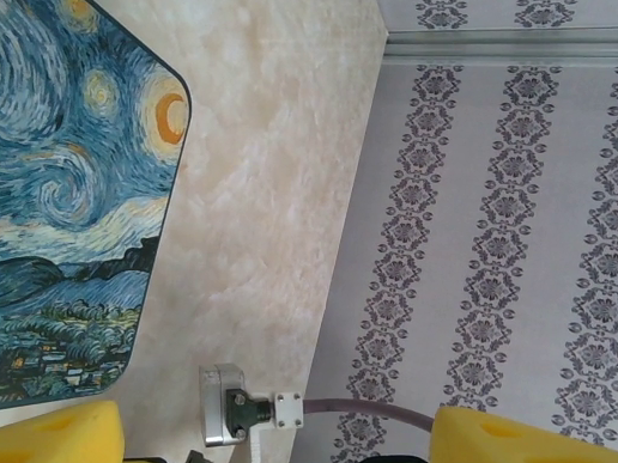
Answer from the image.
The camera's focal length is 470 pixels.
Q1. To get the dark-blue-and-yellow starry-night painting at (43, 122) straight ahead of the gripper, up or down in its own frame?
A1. Up.

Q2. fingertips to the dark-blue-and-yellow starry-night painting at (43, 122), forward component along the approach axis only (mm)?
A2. Approximately 70 mm.

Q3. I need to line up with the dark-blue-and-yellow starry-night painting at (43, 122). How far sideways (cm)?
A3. 6.8 cm to the left.

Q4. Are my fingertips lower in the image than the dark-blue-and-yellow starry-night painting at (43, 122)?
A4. Yes.

